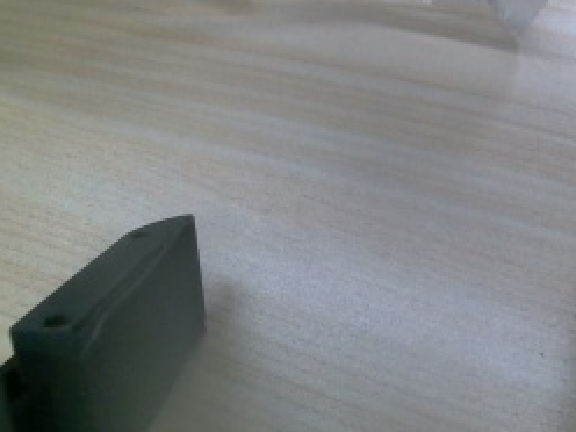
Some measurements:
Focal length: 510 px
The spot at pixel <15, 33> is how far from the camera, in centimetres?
15.3
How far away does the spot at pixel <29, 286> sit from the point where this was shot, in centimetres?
11.5
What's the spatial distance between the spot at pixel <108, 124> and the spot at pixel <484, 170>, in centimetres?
9.4
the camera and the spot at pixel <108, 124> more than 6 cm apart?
yes
